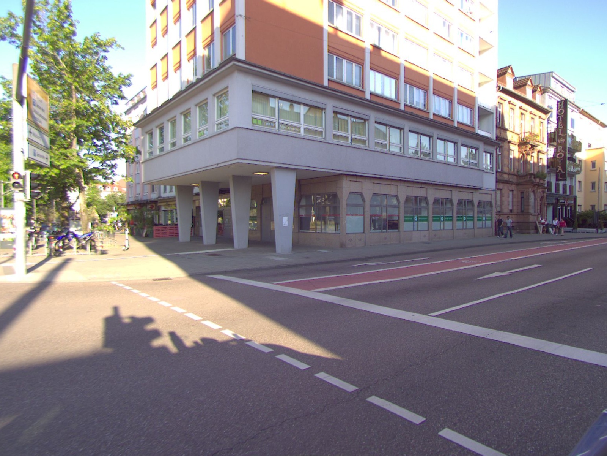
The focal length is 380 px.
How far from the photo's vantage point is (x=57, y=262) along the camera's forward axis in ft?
51.2

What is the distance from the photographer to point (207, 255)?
17595 millimetres

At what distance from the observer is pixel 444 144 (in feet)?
90.3

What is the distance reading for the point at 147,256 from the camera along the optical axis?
17350 millimetres

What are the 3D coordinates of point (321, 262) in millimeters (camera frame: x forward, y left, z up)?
(15532, -755, -1344)

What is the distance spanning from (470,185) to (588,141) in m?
33.8

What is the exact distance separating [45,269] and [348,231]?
13997 millimetres

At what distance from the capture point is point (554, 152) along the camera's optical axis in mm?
42339

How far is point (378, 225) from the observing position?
23543mm

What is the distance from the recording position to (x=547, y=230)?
122ft

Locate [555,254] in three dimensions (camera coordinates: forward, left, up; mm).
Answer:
(16689, -11329, -1141)

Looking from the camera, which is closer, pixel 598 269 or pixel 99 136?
pixel 598 269

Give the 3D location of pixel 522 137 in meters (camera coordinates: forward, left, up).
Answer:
(36.27, -21.48, 8.51)

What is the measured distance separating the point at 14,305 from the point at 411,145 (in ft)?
73.0

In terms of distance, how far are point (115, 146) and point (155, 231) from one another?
9933 mm

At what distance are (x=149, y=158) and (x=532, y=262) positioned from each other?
22567 millimetres

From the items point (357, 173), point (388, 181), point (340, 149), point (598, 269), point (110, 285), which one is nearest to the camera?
point (110, 285)

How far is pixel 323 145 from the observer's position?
1929 centimetres

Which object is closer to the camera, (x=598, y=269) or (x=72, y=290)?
(x=72, y=290)

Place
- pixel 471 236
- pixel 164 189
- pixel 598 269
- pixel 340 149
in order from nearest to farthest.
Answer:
pixel 598 269 → pixel 340 149 → pixel 471 236 → pixel 164 189

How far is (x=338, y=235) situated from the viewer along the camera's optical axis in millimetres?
21259

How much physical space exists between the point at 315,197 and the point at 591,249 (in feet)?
48.7

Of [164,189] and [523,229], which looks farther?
[164,189]
